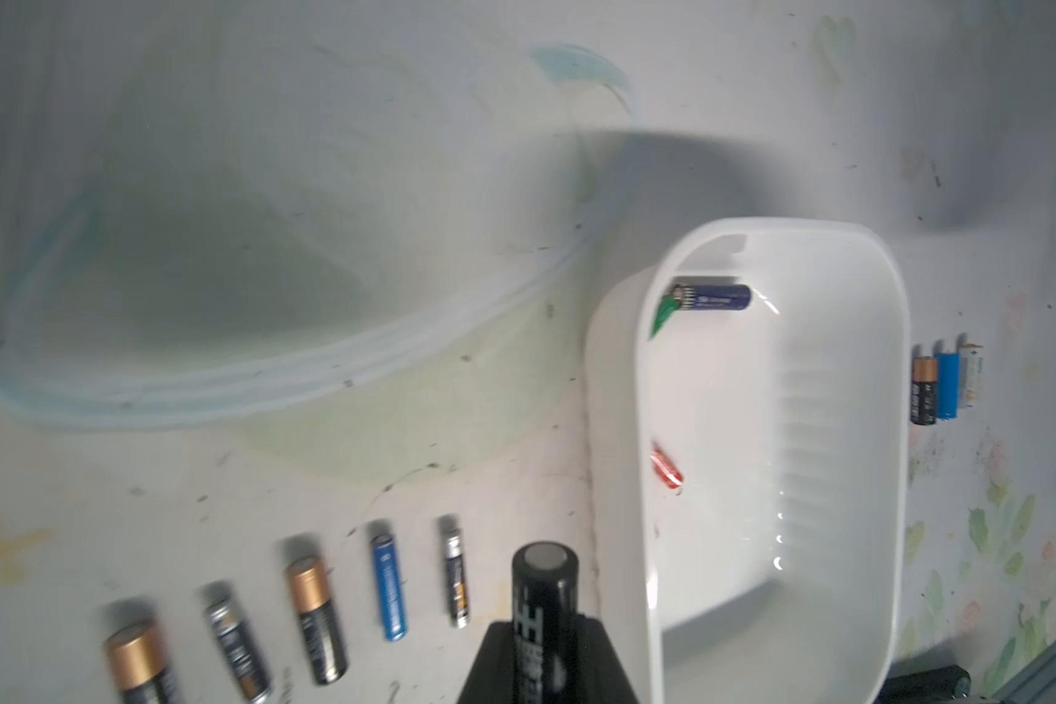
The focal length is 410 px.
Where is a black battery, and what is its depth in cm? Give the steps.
Location: (546, 560)
Opposite edges: (513, 632), (575, 632)
Span in pixels = 575 − 513 = 62 px
True span ≈ 1.2 cm
Distance = focal length × true span ÷ span in pixels = 410 × 1.2 ÷ 62 = 7.9 cm
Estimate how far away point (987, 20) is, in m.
0.31
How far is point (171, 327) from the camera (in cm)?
14.9
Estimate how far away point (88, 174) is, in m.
0.14
